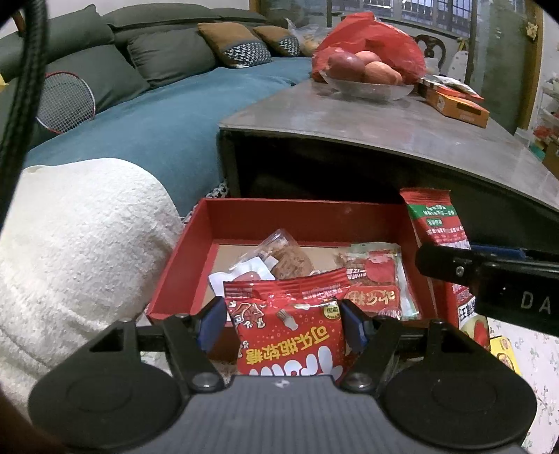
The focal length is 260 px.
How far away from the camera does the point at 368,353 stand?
7.2cm

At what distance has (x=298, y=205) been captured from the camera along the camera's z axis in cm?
32.7

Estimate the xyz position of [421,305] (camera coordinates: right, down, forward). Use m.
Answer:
(0.162, 0.073, 0.264)

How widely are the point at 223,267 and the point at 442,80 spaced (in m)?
0.740

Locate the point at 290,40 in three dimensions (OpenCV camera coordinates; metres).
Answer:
(0.057, -1.308, 1.311)

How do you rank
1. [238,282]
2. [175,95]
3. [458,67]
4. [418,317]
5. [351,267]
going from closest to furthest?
1. [238,282]
2. [418,317]
3. [351,267]
4. [175,95]
5. [458,67]

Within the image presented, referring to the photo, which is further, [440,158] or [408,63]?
[408,63]

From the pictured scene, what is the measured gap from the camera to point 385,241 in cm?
35.5

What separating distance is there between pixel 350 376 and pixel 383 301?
21.4 centimetres

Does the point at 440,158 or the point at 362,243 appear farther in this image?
the point at 362,243

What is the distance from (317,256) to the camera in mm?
342

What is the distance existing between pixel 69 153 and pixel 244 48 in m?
1.092

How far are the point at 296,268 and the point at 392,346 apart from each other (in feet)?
0.689

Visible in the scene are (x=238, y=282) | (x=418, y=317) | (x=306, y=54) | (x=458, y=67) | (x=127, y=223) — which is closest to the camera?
(x=238, y=282)

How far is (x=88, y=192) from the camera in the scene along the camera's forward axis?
20.2 centimetres

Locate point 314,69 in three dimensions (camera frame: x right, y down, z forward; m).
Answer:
(0.098, -0.516, 0.648)

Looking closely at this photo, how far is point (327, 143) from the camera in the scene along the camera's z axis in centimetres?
29.6

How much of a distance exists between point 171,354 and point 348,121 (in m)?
0.376

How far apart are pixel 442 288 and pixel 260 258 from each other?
222mm

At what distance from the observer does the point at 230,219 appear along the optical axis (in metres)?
0.343

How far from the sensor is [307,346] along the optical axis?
128 millimetres

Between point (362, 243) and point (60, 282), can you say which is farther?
point (362, 243)

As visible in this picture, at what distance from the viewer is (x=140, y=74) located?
2.460 feet
